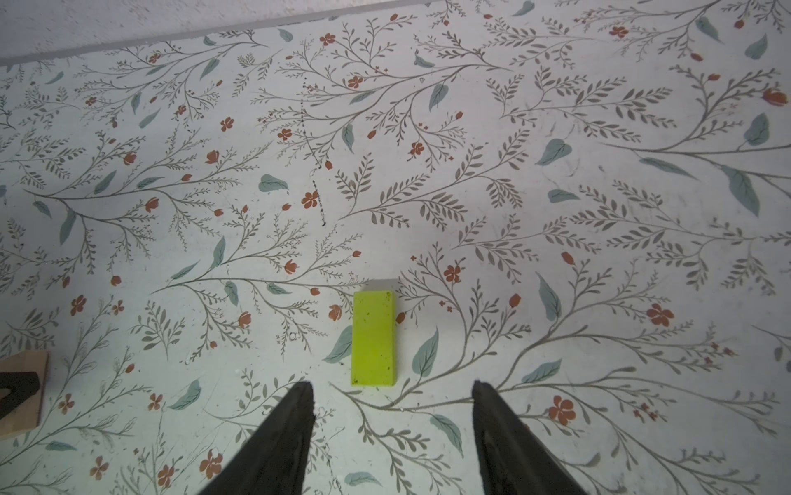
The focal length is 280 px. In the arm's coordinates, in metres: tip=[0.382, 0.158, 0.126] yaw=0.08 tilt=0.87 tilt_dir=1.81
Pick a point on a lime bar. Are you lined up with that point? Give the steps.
Lime bar: pixel (375, 305)
Where the gripper would land if lowered vertically: (419, 378)
Error right in the image ≈ -0.028 m
Error up in the image ≈ 0.046 m
Image right, in the arm's axes = (cos(yaw), sin(yaw)) = (cos(0.08), sin(0.08)) = (0.997, 0.080)
Image up, in the arm's axes = (-sin(yaw), cos(yaw)) = (-0.080, 0.997)
Move = error right × image right + error up × image up = -0.028 × (0.997, 0.080) + 0.046 × (-0.080, 0.997) = (-0.032, 0.044) m
Goal = tip + move = (0.382, 0.158) + (-0.032, 0.044) = (0.350, 0.202) m
Distance to move = √((-0.032)² + 0.044²) = 0.054 m
Lined up (within 0.02 m)? 0.054 ≥ 0.02, so no
